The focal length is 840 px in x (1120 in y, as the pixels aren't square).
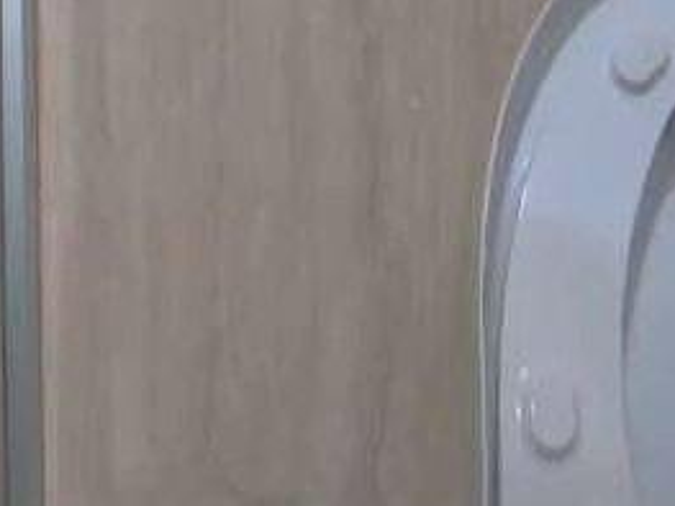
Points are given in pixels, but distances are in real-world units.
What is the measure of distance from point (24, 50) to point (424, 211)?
1.396ft

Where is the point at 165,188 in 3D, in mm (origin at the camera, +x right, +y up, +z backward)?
(-183, 50, -853)

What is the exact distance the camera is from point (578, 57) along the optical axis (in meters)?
0.654

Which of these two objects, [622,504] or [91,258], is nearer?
[622,504]

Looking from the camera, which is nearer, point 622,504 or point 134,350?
point 622,504

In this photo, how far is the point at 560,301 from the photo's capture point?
1.926 ft

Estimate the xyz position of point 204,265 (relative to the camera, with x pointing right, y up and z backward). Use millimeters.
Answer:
(-142, -10, -848)

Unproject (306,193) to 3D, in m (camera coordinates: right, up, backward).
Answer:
(-0.037, 0.045, -0.861)

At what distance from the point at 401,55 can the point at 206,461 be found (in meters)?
0.371

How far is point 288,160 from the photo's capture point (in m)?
0.862

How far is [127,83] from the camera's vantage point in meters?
0.860

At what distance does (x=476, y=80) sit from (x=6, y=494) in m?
0.578

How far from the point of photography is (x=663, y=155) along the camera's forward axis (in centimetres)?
65.3

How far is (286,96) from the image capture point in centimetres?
86.9

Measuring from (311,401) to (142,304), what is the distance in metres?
0.189

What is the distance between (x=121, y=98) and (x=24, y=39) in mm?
109

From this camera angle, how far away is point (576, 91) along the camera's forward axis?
640 millimetres

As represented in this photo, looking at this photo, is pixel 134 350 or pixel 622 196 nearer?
pixel 622 196

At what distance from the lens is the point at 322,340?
33.40 inches

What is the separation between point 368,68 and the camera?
34.50 inches

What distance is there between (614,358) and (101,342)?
49.6 centimetres
